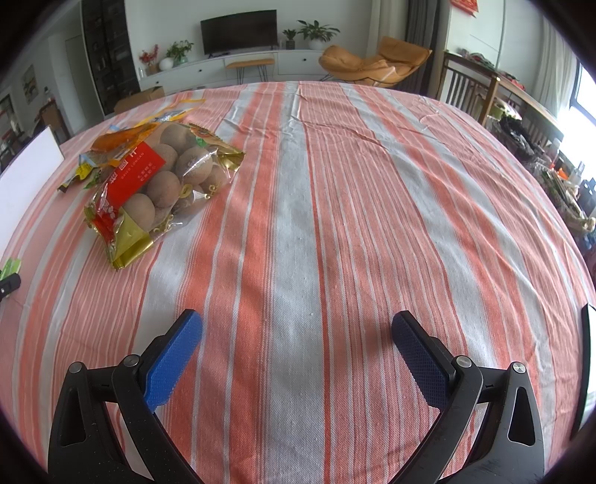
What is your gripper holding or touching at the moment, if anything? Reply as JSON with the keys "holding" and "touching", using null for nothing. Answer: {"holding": null, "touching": null}
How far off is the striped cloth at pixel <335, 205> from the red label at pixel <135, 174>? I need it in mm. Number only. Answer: 144
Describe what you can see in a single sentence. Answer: An open two-fingered gripper is over a table covered with a striped pink, orange and white cloth, with a clear-and-gold bag of round brown items on the left and a living room with a television, plants and a tan chair in the background.
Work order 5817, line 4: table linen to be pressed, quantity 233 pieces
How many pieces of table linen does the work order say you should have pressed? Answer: 233 pieces
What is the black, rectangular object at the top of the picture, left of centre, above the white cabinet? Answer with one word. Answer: Television
